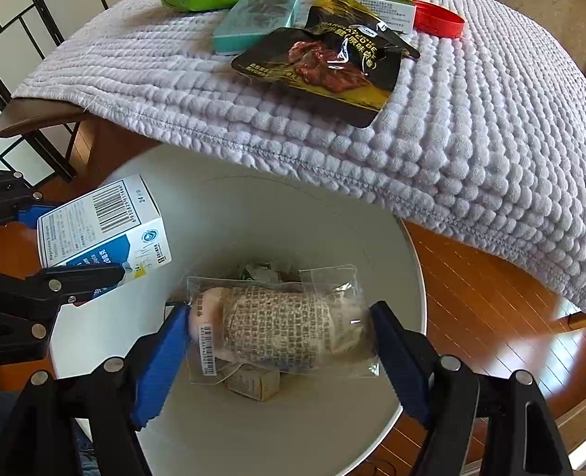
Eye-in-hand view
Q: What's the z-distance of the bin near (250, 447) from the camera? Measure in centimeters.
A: Roughly 17.7 cm.
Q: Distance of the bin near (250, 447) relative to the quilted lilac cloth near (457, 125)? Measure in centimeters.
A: I'd say 25.0 cm.
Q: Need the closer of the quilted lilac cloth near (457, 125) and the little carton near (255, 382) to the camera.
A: The quilted lilac cloth is closest.
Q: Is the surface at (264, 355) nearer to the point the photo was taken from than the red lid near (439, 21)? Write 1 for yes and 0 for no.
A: 1
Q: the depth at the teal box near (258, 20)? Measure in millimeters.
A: It's about 118 mm away.
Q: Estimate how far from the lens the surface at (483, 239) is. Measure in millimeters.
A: Approximately 101 mm.
